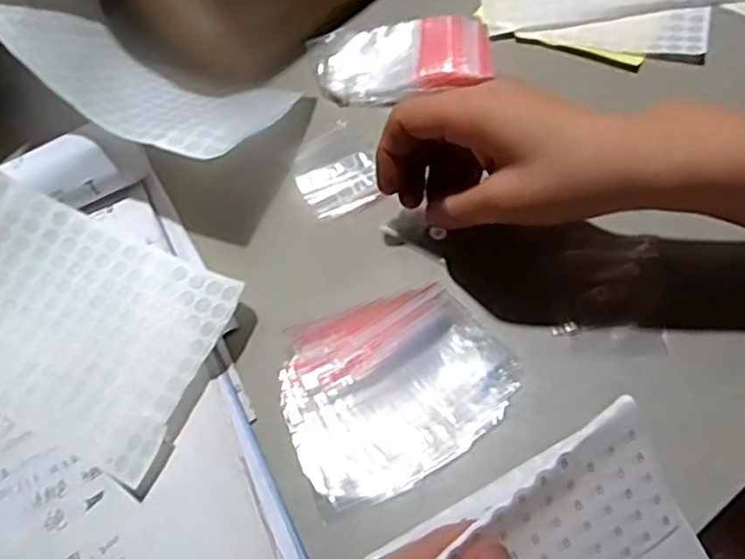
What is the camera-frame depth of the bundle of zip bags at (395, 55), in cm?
46.1
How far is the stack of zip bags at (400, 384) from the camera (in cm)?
35.4
